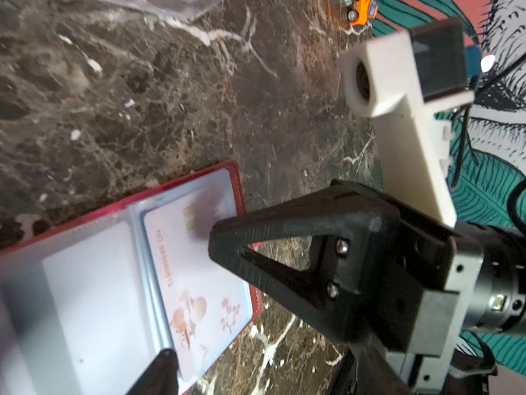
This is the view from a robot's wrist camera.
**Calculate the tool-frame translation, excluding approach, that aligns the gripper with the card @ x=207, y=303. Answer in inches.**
left 1.3 and down 1.7

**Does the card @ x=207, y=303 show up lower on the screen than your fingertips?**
no

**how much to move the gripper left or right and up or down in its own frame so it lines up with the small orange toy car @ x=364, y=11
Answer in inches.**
right 5.1 and up 3.8

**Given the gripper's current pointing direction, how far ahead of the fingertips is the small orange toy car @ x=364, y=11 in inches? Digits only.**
15.8

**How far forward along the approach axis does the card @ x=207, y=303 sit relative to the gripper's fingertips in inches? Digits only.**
2.5

